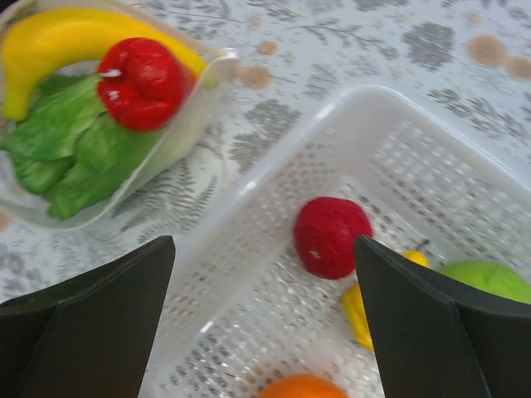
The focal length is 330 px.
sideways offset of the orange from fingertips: Right by 2.5 cm
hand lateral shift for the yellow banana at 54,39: Left by 15.3 cm
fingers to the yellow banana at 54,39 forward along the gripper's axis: 15.9 cm
